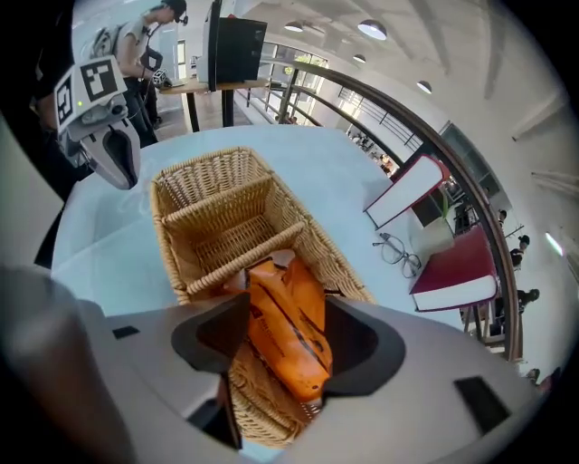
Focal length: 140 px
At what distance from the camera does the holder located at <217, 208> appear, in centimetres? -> 13.6 centimetres
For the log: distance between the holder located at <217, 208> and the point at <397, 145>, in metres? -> 5.914 metres
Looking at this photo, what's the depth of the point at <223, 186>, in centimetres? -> 18.7 centimetres
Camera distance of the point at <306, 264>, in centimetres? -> 16.9 centimetres
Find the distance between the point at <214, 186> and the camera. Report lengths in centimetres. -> 17.8 centimetres
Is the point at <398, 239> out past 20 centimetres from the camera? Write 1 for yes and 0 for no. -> 1
